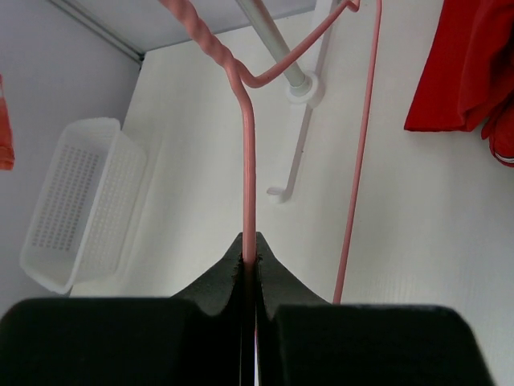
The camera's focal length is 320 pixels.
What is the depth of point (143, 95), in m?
0.777
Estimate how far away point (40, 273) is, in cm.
62.7
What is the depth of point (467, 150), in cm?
36.2
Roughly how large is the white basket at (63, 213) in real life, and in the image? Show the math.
True span ≈ 33.8 cm
Edge pixels: (58, 291), (113, 119)
Span in the image = √((113 - 58)² + (291 - 119)²) = 181 px
